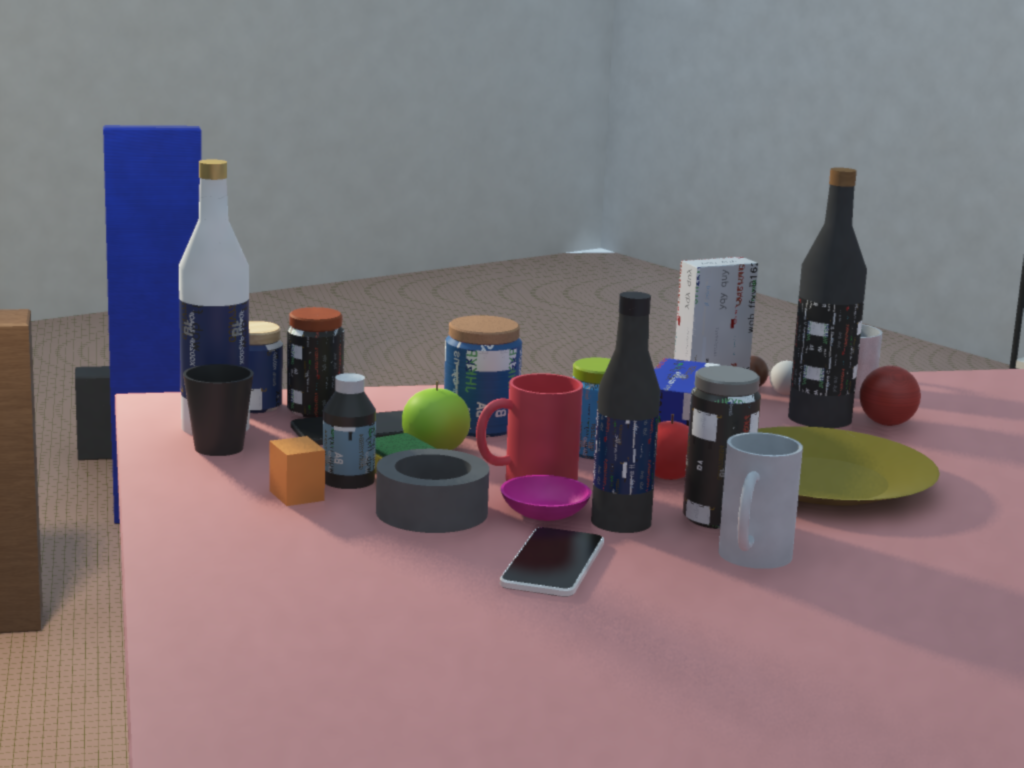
Operator: Report the depth value at the spot at pixel (680,369). Answer in cm. Leave out the unit.
Robot: 194
Operator: Depth check: which is nearer the camera, the plate at pixel (856,466) or the spot at pixel (49,509)?
Robot: plate at pixel (856,466)
Operator: Distance of the spot at pixel (478,32) from the lens, in cm? Leave out the unit.
Robot: 618
Operator: the depth at the bottle at pixel (212,286), in cm? Leave out the unit.
Robot: 184
Operator: What's the z-distance of the mug at pixel (538,426) from the camera, in cm? Leave out the unit.
Robot: 174
Operator: I'd like the distance from the camera to the cup at pixel (218,407). Answer in cm. Leave out the unit.
Robot: 181
